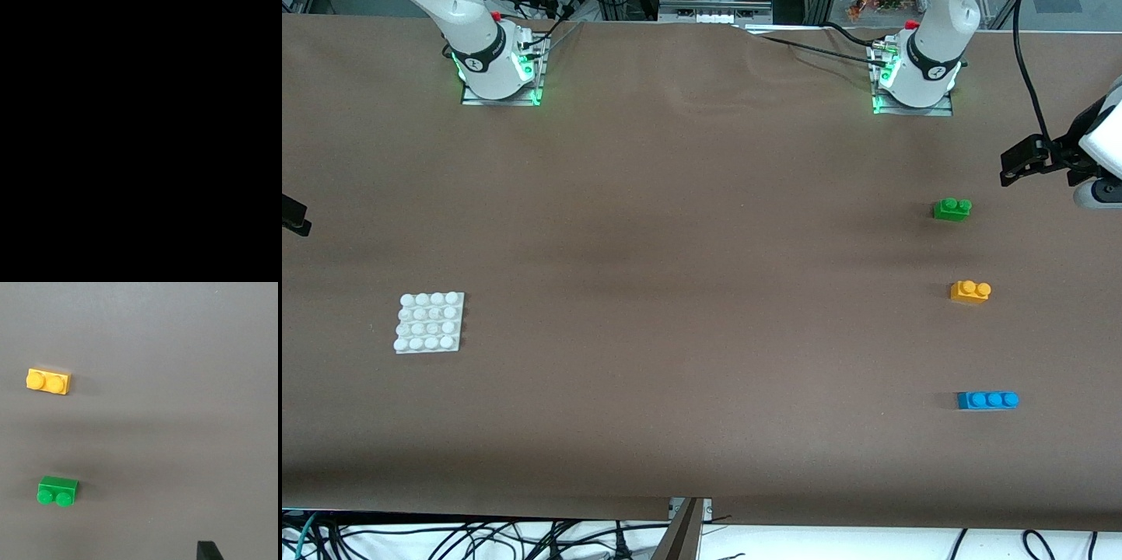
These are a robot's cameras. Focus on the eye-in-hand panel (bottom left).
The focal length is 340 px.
If the gripper moves 200 mm in the direction it points, is it still short of the yellow block at pixel (49, 382), or not?
Yes.
If the gripper moves 910 mm in the direction it points, is it still short of the green two-stud brick at pixel (57, 491), or not?
No.
sideways + vertical offset from gripper axis to the yellow block at pixel (49, 382)
Answer in mm. No need to be exact.
Left by 103 mm and up by 91 mm.
The green two-stud brick at pixel (57, 491), left or right of the fingertips, and how much in mm? No need to be exact.
Left by 98 mm.
